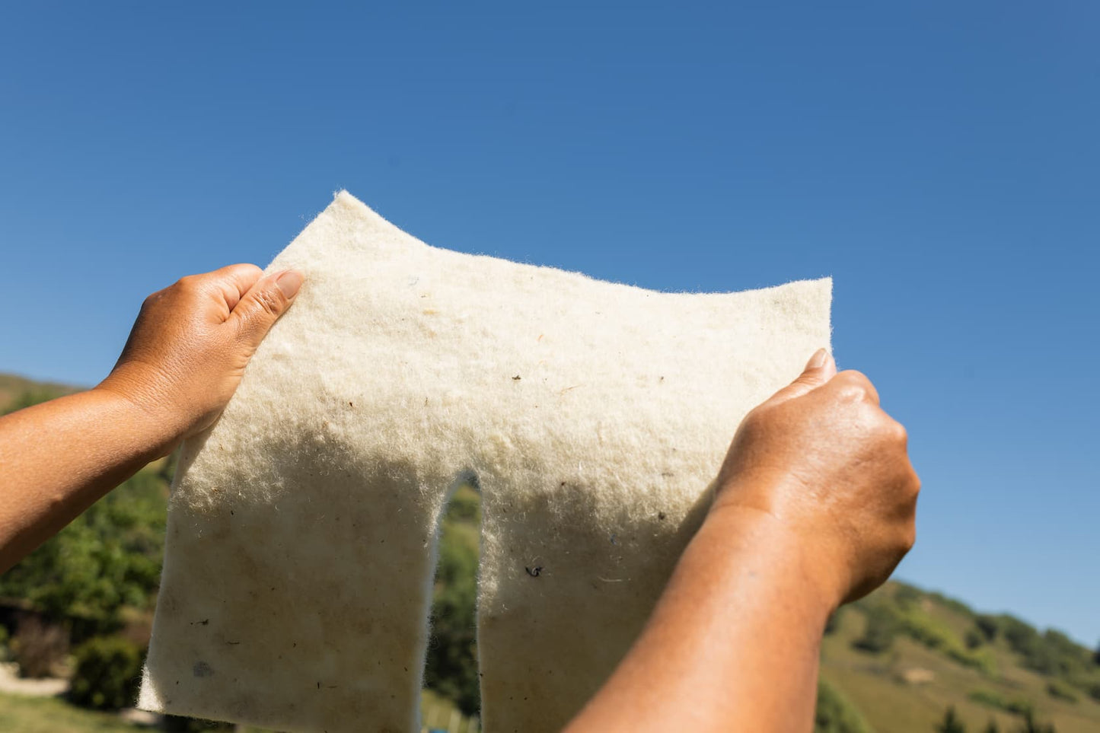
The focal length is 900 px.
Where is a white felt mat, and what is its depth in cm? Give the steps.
Pixel: (425, 424)
Edges: (151, 649), (827, 281)
Size in pixels = √((827 - 151)² + (649 - 281)²) = 770 px
Actual size ≈ 46.0 cm
Distance = focal length · actual size / size in pixels = 900 · 46.0 / 770 = 53.8 cm
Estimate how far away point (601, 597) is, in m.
0.467
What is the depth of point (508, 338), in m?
0.539
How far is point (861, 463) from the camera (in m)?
0.412
